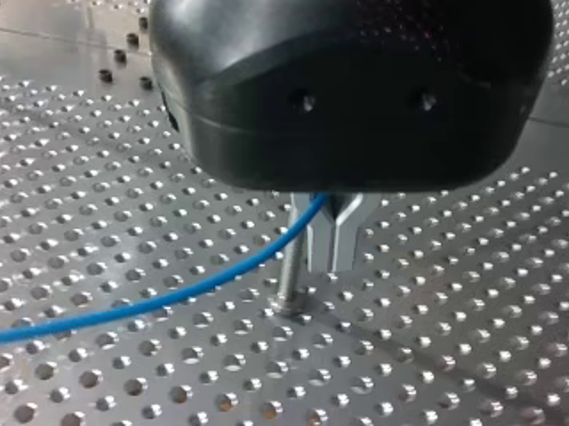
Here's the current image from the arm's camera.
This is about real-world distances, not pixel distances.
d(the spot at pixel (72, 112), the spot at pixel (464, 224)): 273 mm
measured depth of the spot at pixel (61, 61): 421 mm
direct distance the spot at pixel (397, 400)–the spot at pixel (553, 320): 106 mm
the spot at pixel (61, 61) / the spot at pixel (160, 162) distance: 143 mm
